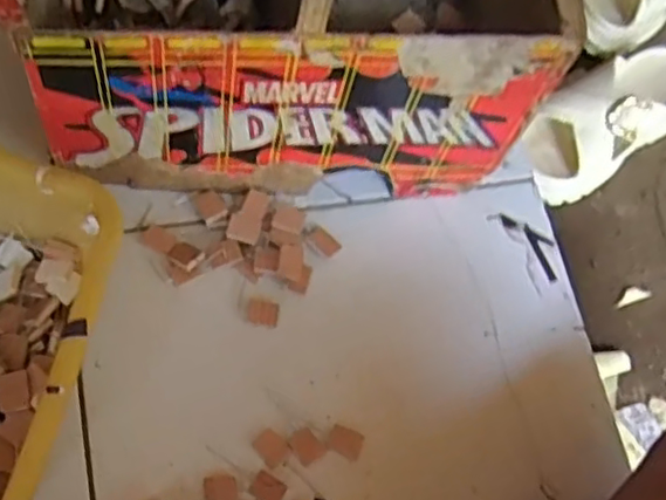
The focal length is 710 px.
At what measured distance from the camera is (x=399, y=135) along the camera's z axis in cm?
54.3

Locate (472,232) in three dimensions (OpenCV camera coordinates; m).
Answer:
(0.109, -0.009, 0.619)

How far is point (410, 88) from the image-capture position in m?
0.502

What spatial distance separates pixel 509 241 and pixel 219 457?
0.297 metres

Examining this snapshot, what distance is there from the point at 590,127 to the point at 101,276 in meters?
0.519

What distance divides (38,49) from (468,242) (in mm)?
359

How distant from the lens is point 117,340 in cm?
51.8

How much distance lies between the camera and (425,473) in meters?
0.522

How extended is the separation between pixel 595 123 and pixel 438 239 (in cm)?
23.9

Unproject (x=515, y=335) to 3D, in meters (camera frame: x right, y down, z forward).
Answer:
(0.138, 0.071, 0.581)

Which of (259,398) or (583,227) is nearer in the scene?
(259,398)

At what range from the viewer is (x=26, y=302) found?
46.1 cm

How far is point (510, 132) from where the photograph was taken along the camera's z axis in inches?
22.01

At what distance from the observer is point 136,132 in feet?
1.657

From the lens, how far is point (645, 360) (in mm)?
723

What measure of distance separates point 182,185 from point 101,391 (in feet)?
0.572

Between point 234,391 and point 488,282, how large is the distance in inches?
8.85

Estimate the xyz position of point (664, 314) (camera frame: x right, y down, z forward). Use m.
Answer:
(0.316, 0.071, 0.755)

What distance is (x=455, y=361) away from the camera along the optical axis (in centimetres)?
56.5
